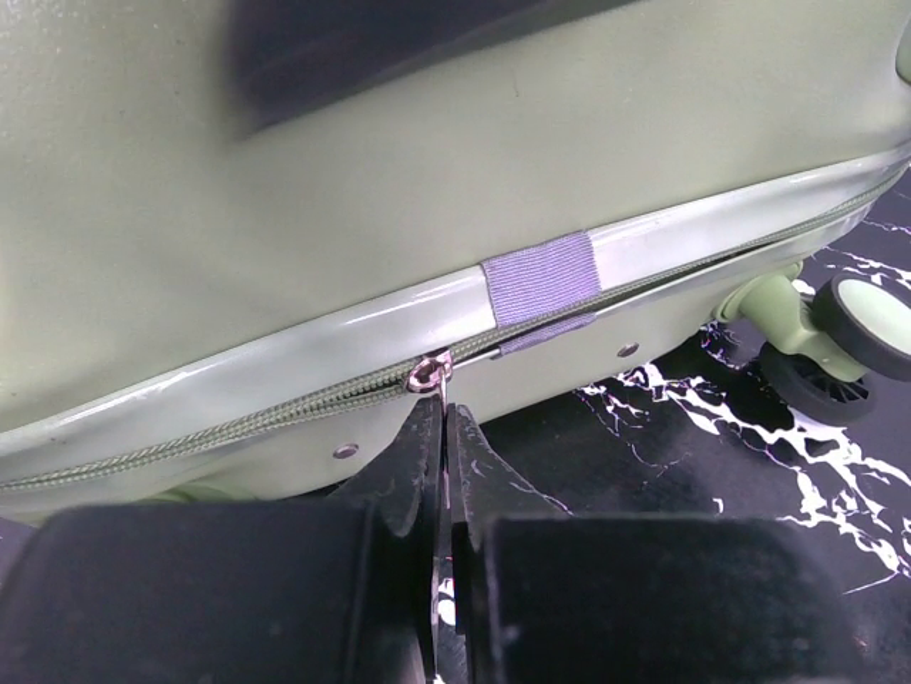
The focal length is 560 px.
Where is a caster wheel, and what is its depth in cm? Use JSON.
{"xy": [833, 402], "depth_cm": 25.6}
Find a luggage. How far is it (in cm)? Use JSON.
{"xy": [535, 200], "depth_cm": 13.2}
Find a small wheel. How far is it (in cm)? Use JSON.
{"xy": [864, 319], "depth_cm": 23.1}
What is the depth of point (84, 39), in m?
0.078
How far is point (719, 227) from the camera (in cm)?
16.7
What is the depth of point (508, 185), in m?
0.126
